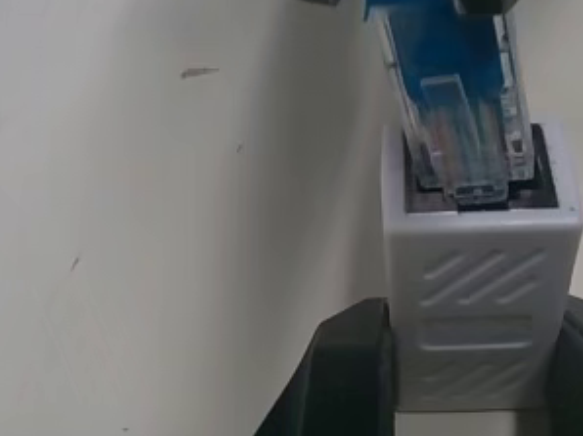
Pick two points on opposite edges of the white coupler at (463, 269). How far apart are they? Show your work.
Actual size ≈ 1.9 cm
Opposite edges: (387, 274), (573, 263)
Apparent size = √((573 − 387)² + (274 − 263)²) = 186 px
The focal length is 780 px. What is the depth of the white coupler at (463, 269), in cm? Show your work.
Distance from the camera = focal length × actual size / apparent size = 780 × 1.9 / 186 = 8.0 cm
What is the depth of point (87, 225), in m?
0.122
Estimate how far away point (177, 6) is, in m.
0.161
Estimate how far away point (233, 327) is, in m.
0.110
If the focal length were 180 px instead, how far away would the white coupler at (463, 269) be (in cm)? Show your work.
Distance from the camera = focal length × actual size / apparent size = 180 × 1.9 / 186 = 1.8 cm
